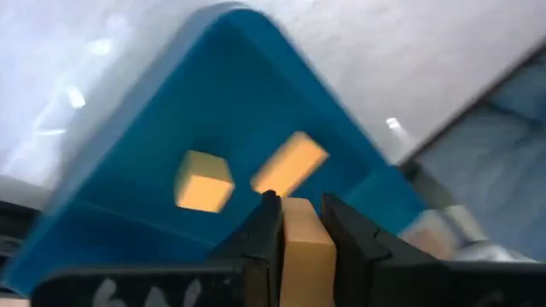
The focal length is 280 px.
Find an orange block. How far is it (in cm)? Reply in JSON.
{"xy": [300, 156], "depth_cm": 23.5}
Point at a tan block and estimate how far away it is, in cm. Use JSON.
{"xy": [310, 247], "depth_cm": 7.3}
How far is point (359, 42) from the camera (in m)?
0.21
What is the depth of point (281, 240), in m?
0.07
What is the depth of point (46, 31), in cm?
14.3
